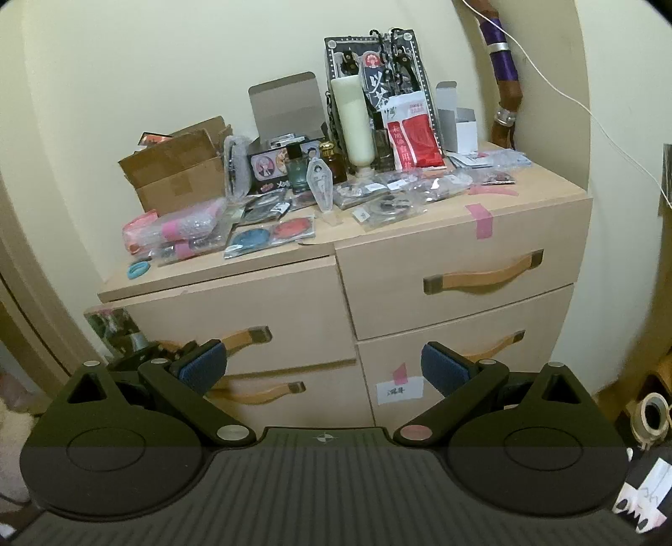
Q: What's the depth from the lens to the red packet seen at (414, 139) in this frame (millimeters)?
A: 505 mm
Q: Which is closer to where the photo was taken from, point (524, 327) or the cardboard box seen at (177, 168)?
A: point (524, 327)
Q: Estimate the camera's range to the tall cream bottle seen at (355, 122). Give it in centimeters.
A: 48.9 cm
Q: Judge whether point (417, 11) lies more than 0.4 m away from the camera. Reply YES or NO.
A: YES
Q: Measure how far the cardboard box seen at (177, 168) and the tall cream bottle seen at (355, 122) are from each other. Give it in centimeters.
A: 34.0 cm
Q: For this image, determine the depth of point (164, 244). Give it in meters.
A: 0.407 m
